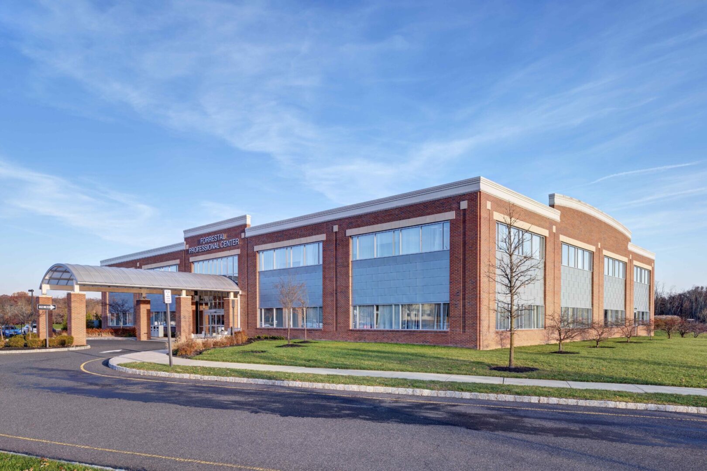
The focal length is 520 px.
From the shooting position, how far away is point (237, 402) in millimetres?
12758

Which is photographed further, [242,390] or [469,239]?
[469,239]

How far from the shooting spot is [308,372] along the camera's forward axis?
17656mm

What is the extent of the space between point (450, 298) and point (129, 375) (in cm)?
1710

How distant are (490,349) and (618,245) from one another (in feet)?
89.6

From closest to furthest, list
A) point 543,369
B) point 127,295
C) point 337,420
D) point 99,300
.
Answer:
point 337,420, point 543,369, point 127,295, point 99,300

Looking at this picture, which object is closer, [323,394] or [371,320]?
[323,394]

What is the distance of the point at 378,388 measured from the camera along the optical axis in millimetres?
14297

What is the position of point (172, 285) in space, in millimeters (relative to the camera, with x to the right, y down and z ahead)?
(-13951, 3878, 40094)

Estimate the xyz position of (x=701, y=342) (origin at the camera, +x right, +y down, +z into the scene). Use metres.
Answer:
(25.99, 8.01, 38.97)

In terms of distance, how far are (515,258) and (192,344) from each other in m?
18.9

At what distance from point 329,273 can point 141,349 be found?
504 inches

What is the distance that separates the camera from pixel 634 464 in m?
7.71

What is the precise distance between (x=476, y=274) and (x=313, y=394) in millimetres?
15958

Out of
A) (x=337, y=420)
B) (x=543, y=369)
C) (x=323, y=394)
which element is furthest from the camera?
(x=543, y=369)

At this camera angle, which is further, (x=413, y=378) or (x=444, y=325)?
(x=444, y=325)

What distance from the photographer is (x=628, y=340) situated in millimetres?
37844

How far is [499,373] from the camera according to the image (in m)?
17.3

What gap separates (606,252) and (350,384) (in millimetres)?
37667

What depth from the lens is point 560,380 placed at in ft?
52.2

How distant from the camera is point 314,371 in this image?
18094 mm

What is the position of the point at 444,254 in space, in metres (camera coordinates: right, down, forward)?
(5.18, 1.06, 29.66)

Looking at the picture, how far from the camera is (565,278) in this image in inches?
1487
